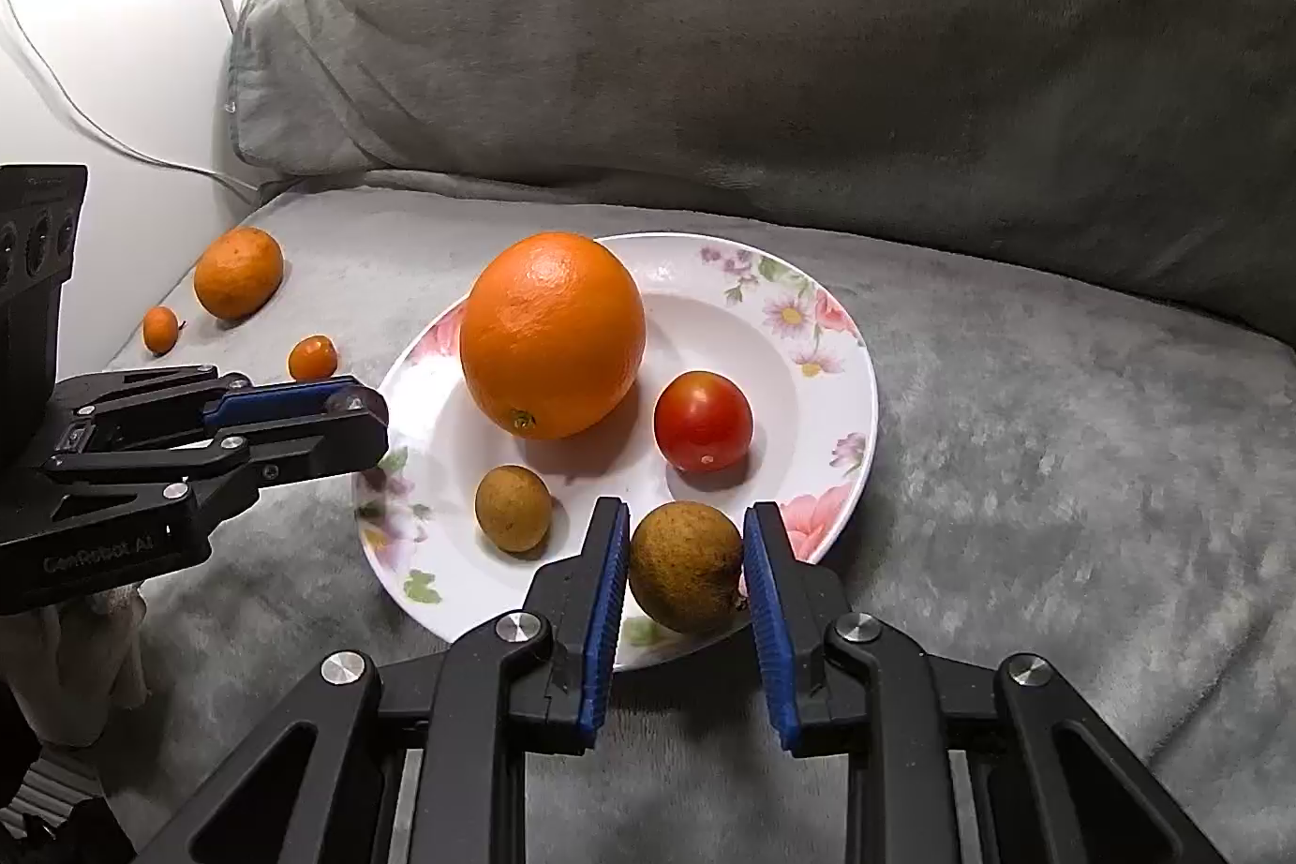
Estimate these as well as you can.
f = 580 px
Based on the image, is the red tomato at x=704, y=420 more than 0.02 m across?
yes

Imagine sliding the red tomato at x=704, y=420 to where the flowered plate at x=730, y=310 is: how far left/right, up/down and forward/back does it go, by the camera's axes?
right: 0.012 m, up: 0.038 m and forward: 0.047 m

